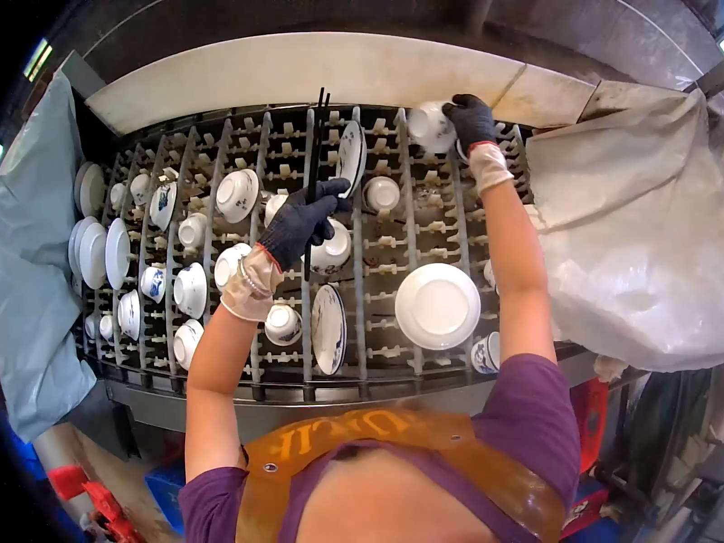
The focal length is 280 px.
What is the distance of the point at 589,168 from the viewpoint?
0.442 metres

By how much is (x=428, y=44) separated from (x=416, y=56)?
0.031 metres

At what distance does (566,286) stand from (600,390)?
477mm

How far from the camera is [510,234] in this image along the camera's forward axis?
1.111ft

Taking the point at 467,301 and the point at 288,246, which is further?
the point at 467,301

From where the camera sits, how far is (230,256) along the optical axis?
47.2 cm

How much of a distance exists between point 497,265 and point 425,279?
0.505 feet

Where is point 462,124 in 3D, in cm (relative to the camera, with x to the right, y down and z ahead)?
(14.5, -22.4, 36.0)

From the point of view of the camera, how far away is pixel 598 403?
0.541m

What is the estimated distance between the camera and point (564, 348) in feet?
1.559

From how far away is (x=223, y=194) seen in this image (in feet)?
1.636

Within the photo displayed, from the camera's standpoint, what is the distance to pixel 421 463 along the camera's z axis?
0.601ft

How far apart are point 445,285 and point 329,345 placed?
0.238m

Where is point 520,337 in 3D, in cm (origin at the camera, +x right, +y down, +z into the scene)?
(18.5, 8.1, 28.5)

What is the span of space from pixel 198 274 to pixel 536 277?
0.568m

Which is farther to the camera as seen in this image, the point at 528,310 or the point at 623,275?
the point at 623,275

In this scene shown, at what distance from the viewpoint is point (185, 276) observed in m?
0.464

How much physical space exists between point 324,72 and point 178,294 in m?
0.508

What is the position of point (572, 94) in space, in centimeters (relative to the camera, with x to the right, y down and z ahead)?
(44.5, -40.0, 38.7)

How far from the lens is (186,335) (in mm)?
448

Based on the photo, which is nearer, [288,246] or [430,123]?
[288,246]
